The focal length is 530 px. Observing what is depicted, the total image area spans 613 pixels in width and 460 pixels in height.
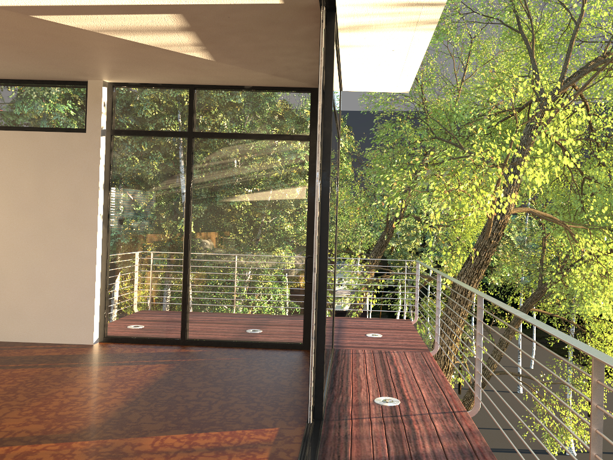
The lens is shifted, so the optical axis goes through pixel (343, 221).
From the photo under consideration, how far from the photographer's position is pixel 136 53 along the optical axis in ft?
12.1

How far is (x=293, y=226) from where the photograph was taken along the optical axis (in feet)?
16.5

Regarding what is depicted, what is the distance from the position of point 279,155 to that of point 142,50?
5.61 ft

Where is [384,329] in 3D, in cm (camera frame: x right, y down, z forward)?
(47, 124, 609)

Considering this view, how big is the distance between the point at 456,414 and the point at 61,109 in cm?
444

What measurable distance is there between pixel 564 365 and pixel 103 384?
55.2m

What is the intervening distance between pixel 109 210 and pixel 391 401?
20.8 metres

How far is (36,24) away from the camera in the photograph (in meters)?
3.01

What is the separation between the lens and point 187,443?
9.20ft

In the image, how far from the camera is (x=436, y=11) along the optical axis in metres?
3.53

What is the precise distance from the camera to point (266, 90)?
5042mm

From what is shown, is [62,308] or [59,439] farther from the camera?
[62,308]

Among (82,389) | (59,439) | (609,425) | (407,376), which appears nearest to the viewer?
(59,439)

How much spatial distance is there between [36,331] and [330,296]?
2948 mm

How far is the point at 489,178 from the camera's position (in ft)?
19.7

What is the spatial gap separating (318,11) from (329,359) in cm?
257

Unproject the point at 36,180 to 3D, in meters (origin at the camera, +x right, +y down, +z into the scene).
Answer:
(-2.88, -0.39, 4.96)

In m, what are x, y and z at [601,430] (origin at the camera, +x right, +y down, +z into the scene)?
(0.87, 0.70, 1.79)

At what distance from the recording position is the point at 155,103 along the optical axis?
506 centimetres

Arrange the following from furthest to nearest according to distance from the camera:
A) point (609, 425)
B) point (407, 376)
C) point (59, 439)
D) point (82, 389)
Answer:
point (609, 425), point (407, 376), point (82, 389), point (59, 439)

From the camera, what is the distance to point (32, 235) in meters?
4.96

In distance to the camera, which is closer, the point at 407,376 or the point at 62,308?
the point at 407,376
